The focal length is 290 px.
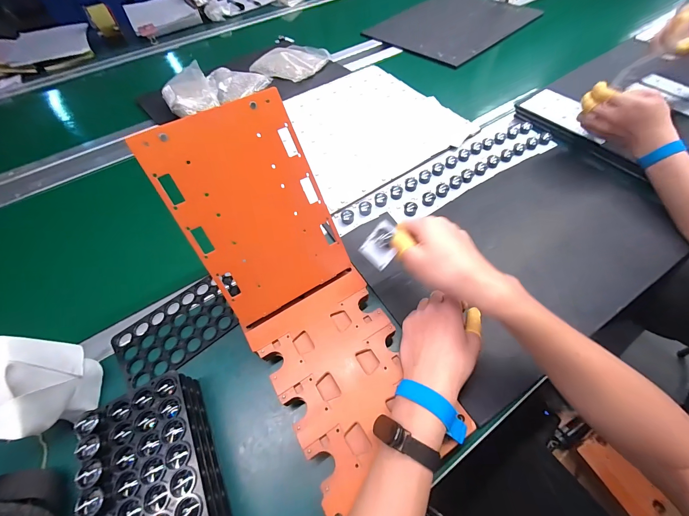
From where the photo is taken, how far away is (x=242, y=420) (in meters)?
0.343

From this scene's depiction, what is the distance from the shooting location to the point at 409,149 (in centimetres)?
60.0

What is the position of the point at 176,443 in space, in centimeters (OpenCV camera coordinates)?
(-16.9, 18.8, 29.2)

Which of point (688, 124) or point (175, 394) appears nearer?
point (175, 394)

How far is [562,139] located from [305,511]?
0.734 m

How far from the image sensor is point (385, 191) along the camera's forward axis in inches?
20.86

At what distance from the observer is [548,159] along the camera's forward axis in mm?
559

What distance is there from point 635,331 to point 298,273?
132.8cm

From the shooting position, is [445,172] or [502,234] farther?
[445,172]

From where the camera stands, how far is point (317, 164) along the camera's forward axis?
22.30 inches

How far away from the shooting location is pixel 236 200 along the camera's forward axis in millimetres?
330

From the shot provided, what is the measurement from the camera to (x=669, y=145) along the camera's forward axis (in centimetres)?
44.2

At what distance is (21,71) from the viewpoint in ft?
2.670

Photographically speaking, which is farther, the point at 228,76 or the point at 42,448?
the point at 228,76

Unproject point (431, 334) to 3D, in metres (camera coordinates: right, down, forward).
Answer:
(0.095, 0.084, 0.317)

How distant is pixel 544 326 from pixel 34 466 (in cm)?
56.6

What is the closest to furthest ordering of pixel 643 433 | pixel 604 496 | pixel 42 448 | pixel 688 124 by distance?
1. pixel 643 433
2. pixel 42 448
3. pixel 688 124
4. pixel 604 496

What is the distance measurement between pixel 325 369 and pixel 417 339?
0.112 meters

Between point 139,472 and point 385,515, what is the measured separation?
23.4 centimetres

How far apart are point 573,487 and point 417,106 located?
0.938 metres

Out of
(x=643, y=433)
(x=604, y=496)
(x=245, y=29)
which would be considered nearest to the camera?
(x=643, y=433)

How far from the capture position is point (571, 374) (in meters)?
0.281

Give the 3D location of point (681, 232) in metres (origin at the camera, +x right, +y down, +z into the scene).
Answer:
(0.517, -0.039, 0.445)
